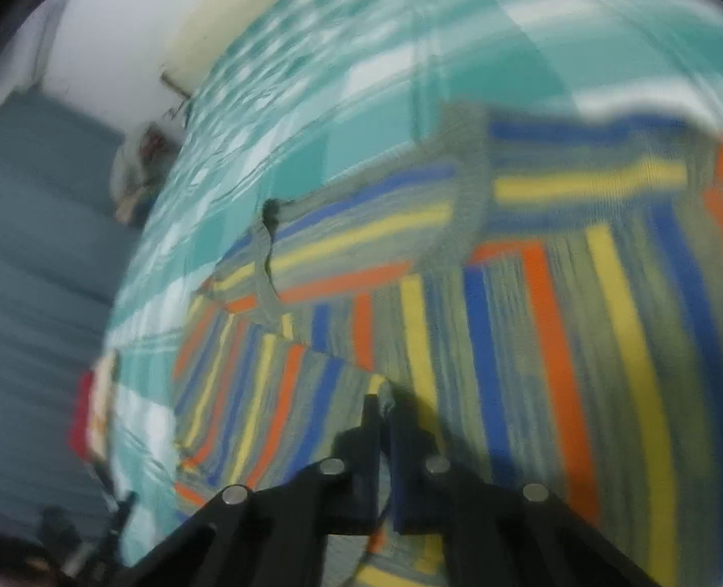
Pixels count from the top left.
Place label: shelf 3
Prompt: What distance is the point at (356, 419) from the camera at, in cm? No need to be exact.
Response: 11

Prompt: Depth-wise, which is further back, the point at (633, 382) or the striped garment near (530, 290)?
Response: striped garment near (530, 290)

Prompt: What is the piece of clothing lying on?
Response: It is lying on a green and white checked cloth.

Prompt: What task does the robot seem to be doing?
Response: Handling or folding a garment

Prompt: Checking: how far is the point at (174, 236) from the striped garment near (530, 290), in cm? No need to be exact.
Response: 59

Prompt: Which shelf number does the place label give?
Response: The label gives shelf 3.

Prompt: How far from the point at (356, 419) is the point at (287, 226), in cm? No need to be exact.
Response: 13

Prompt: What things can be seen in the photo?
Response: There is a striped garment, a green and white checked cloth, a dark gripper, and some blurry items in the background on the left.

